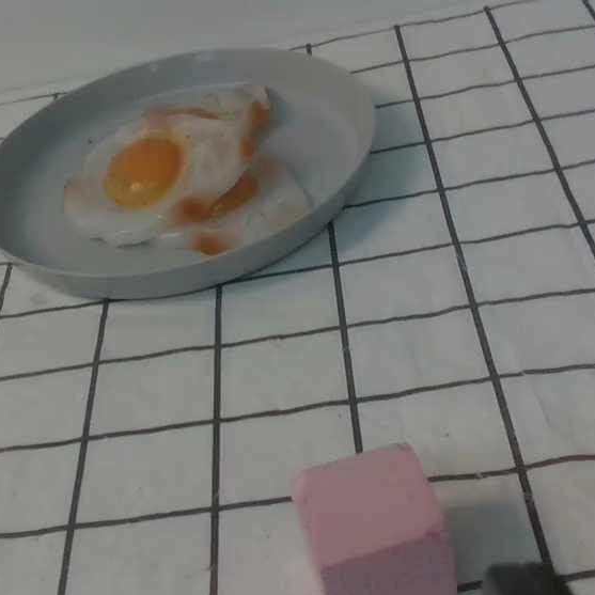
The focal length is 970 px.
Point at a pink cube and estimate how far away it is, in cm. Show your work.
Pixel: (372, 519)
Edges: (312, 559), (444, 519)
Apparent size = sqrt((444 - 312)^2 + (559 - 519)^2) = 138 px
Physical size ≈ 3.6 cm
Distance from the camera = focal length * physical size / apparent size = 970 * 3.6 / 138 = 25.3 cm
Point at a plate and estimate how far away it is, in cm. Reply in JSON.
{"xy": [319, 131], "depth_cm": 45.5}
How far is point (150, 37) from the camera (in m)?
0.54
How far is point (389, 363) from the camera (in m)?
0.34
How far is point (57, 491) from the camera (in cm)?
33.2
